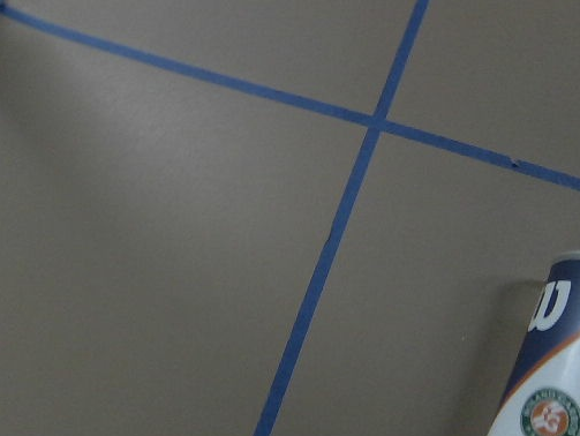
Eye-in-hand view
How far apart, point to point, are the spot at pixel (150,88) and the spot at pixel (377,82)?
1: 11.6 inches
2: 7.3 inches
2
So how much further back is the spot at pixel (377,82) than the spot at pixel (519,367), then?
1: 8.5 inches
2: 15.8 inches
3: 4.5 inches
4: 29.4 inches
3
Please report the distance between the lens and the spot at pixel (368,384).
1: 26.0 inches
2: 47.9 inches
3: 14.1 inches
3
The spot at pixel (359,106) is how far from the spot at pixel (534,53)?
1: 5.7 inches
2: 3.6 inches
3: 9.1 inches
1
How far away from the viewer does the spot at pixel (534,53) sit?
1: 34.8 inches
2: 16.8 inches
2
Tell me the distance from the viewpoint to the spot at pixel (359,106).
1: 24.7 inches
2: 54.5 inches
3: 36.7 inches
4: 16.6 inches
4
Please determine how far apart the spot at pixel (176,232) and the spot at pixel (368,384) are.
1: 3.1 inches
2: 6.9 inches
2
